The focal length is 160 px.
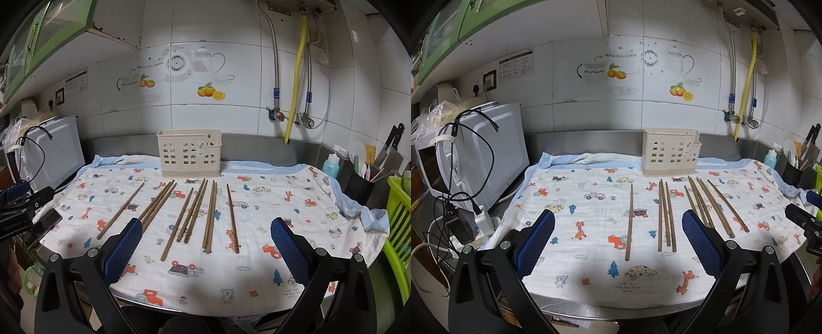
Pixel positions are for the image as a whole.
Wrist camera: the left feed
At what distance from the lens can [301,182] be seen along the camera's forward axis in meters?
0.480

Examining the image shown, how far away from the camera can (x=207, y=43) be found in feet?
1.374

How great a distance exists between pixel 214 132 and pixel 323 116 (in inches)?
19.19

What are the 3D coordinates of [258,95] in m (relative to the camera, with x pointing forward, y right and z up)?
(0.504, 0.197, 0.292)

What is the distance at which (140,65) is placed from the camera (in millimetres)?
460

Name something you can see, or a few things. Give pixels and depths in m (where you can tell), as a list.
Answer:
- tiled wall (286,77): 0.452 m
- blue bottle (330,164): 0.429 m
- green rack (400,220)

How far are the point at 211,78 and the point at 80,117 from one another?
638 mm

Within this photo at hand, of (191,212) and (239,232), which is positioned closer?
(239,232)

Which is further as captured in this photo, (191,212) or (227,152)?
(227,152)

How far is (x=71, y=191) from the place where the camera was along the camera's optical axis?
0.410 meters

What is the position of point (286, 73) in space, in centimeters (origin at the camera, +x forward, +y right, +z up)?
(44.4, 30.4, 38.3)

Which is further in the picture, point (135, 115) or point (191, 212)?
point (135, 115)

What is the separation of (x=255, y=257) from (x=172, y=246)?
157 millimetres

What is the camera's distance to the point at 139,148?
1.949 ft

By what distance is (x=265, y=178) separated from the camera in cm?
50.6

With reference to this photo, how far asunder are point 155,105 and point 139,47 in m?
0.259

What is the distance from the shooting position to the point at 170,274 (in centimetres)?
22.3

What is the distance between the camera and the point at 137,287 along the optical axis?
0.190 meters
